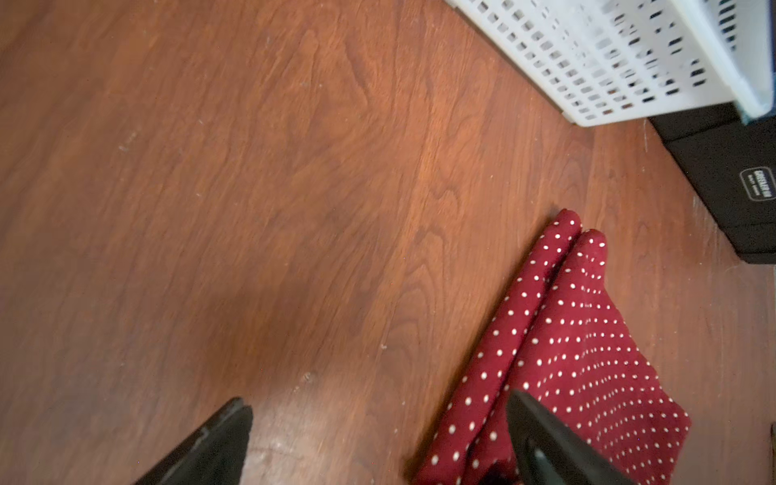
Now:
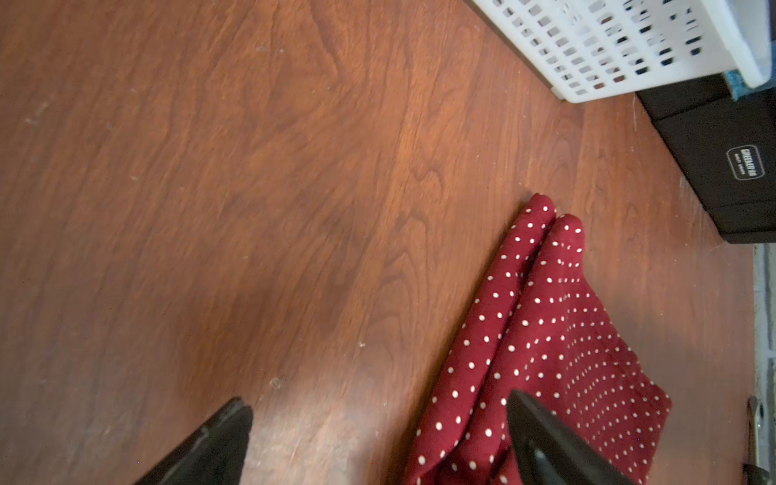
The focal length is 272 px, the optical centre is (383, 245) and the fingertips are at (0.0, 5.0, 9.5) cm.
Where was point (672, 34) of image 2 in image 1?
[675, 67]
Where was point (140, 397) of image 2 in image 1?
[196, 383]
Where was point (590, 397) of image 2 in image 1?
[609, 406]
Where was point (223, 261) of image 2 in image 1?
[267, 267]
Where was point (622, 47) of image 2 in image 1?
[628, 78]
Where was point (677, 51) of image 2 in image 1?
[681, 82]
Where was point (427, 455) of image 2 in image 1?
[442, 453]
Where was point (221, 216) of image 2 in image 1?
[267, 228]
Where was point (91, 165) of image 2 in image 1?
[166, 183]
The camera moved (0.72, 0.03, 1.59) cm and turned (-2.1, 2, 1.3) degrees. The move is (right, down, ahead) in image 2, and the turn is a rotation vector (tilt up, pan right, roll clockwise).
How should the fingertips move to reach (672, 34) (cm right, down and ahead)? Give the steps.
Match in image 1: (675, 67)
Lens distortion: small
Corrected for the turn = (675, 67) rotated by (2.1, -2, -1.3) degrees = (658, 53)
Disparity in y = 53 - 34 = 19 px
Pixels from centre = 53 - 245 = -192 px
Depth = (focal length * move down - pixels from centre * move ahead) / disparity = (272 * 0.03 - (-192) * 1.59) / 19 = (8.16 - (-305.28)) / 19 = 313.44 / 19 = 16.5 cm
Right of the camera: about 17.6 cm
Down from the camera: about -12.1 cm
Offset = (right, down, depth) - fingertips = (17.6, -12.1, 16.5) - (0.0, 5.0, 9.5) = (17.6, -17.1, 7.0) cm
Between the fingers? no
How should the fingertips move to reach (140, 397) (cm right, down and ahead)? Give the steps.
Match in image 1: (196, 383)
Lens distortion: small
Corrected for the turn = (196, 383) rotated by (2.1, -2, -1.3) degrees = (188, 378)
Disparity in x = 188 - 140 = 48 px
Pixels from centre = 188 - 383 = -195 px
Depth = (focal length * move right - pixels from centre * move ahead) / disparity = (272 * 0.72 - (-195) * 1.59) / 48 = (195.84 - (-310.05)) / 48 = 505.89 / 48 = 10.5 cm
Right of the camera: about -9.5 cm
Down from the camera: about 5.5 cm
Offset = (right, down, depth) - fingertips = (-9.5, 5.5, 10.5) - (0.0, 5.0, 9.5) = (-9.5, 0.5, 1.0) cm
Between the fingers? no
